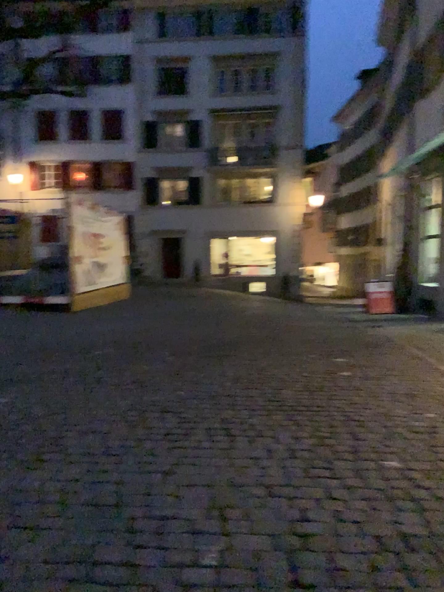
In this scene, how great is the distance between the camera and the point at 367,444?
3438 mm

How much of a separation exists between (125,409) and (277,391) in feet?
4.96

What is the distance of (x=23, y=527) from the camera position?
2.33 meters

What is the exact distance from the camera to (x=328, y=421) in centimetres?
391

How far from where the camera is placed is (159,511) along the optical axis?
2506mm

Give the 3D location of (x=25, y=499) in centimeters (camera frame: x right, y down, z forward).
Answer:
(-103, 111, 258)

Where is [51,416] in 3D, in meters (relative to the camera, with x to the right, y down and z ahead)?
(-1.34, 1.00, 3.87)

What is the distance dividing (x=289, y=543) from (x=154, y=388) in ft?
8.91

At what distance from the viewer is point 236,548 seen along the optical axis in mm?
2205

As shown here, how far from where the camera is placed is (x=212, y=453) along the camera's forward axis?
3.25 m

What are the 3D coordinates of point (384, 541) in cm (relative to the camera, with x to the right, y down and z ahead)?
(75, 116, 227)

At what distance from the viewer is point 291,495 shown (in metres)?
2.69

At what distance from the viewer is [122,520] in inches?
94.8

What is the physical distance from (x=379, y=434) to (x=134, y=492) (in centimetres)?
189

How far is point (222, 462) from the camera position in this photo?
3105 mm
